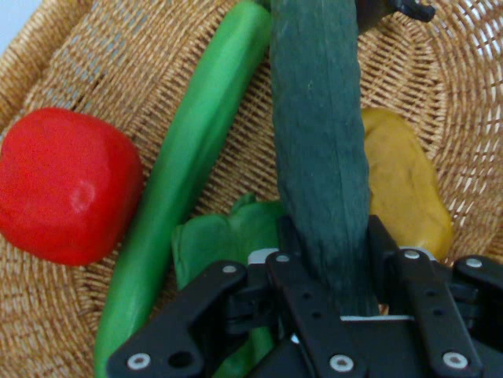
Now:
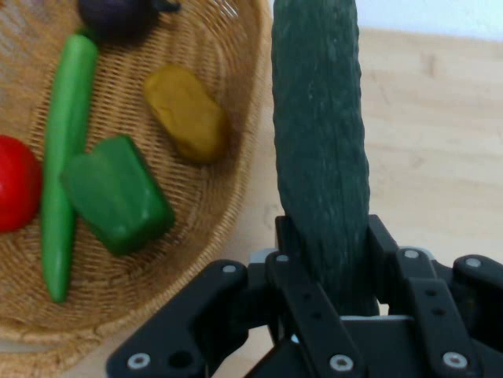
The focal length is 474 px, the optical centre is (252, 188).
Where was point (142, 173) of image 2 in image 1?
hidden
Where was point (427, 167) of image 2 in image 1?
out of view
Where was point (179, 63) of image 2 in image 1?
[377, 94]
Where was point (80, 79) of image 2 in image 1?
[239, 74]
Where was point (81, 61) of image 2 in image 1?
[249, 46]
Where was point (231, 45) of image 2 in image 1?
[465, 98]
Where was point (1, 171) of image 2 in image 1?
[93, 190]
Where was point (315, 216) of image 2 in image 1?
moved
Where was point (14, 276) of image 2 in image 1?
[54, 323]
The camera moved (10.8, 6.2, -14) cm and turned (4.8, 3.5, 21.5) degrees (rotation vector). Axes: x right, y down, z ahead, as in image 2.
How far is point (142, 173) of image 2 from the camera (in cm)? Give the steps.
Match in image 1: hidden, so can't triangulate
Depth ~ 35.6 cm
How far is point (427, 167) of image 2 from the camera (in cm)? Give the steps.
Match in image 1: out of view, so can't triangulate
Depth ~ 40.4 cm
